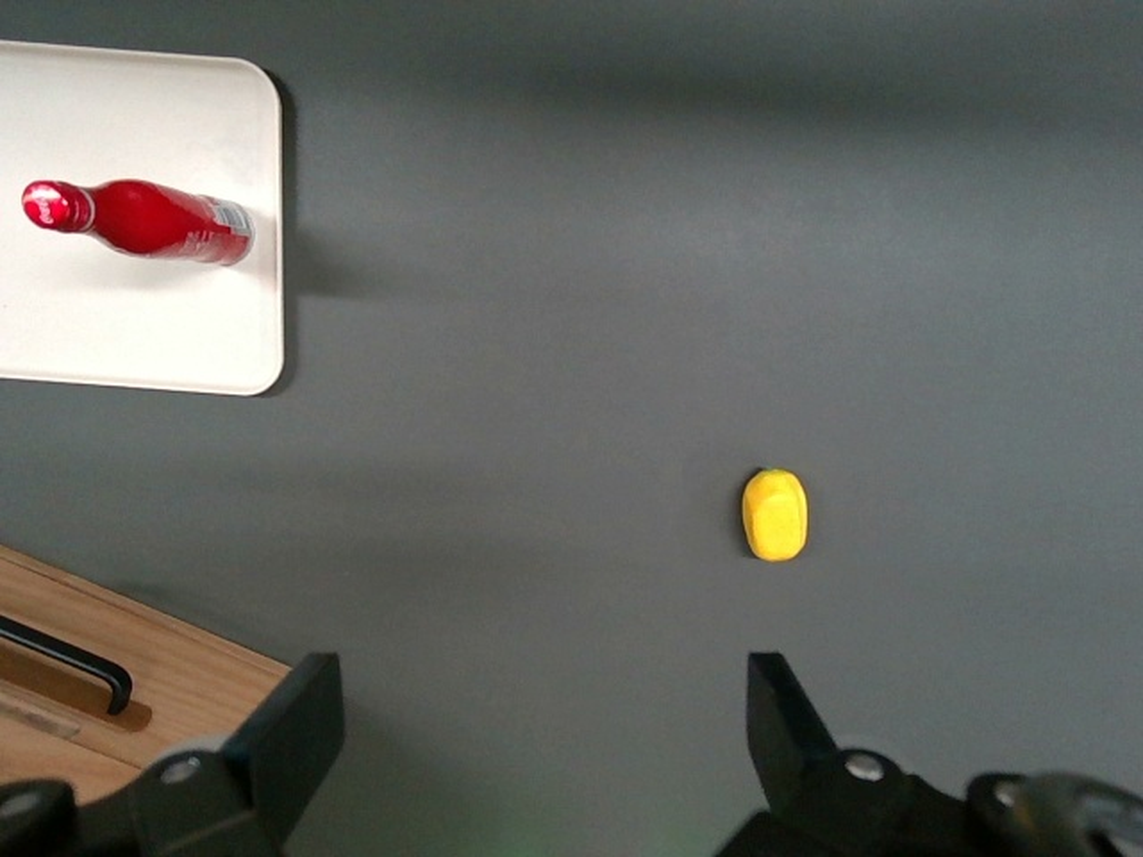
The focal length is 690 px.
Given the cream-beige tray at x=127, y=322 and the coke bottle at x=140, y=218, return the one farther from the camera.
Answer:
The cream-beige tray
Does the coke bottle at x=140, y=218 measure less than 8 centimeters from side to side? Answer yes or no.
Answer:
Yes
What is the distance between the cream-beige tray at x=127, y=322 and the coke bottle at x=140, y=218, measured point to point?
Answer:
18.2 centimeters
